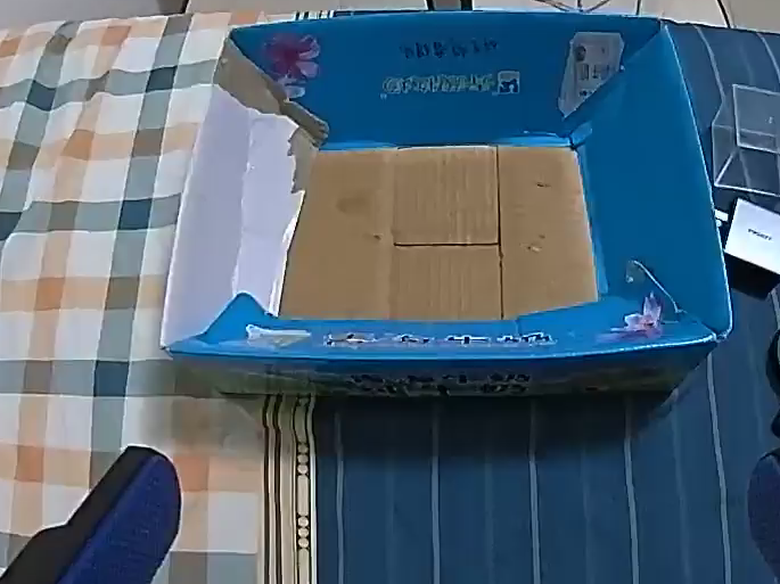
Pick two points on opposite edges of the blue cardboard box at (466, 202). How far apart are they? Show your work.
Actual span ≈ 35.6 cm
Opposite edges: (180, 206), (711, 199)
Span in pixels = √((711 − 180)² + (206 − 199)²) = 531 px
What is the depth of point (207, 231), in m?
0.47
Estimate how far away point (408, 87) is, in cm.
54.6
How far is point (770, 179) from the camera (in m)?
0.54
